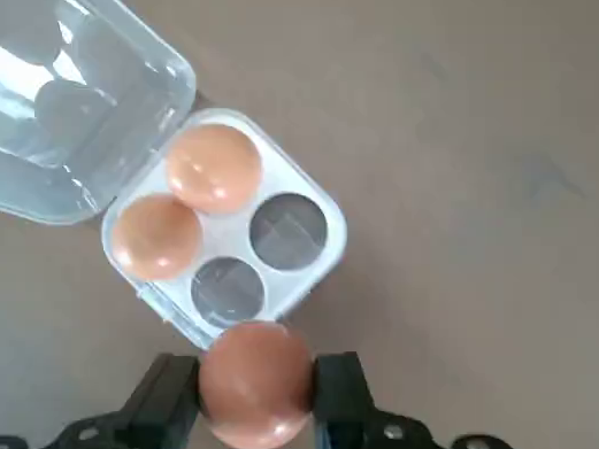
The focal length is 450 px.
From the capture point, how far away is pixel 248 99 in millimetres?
250

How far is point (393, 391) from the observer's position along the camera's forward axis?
26.5 centimetres

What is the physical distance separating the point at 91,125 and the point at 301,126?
4.32 inches

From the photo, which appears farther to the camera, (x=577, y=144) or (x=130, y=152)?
(x=577, y=144)

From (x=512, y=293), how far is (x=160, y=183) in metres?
0.204

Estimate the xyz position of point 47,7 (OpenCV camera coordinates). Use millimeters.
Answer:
(-94, -81, 163)

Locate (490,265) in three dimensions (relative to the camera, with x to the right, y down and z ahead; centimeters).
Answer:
(10.8, 2.4, 25.5)

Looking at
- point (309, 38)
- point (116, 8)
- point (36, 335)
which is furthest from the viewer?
point (36, 335)

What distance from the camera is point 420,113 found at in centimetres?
24.7

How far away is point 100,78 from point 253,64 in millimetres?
82

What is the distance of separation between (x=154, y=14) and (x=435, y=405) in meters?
0.279

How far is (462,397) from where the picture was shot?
0.264m

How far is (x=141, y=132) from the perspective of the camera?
0.220 meters

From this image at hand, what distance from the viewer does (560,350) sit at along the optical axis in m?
0.259

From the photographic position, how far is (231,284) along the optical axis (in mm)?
241

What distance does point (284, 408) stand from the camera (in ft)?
0.407

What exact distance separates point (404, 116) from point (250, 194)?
9.9 centimetres

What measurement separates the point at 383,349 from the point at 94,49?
0.712 feet

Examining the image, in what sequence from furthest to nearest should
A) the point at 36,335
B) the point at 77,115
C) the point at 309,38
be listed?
1. the point at 36,335
2. the point at 309,38
3. the point at 77,115

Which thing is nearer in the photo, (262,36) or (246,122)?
(246,122)

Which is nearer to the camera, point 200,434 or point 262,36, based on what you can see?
point 262,36

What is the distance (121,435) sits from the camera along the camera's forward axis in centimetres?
9.9

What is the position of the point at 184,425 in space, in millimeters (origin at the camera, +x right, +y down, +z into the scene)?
(-30, 53, 115)
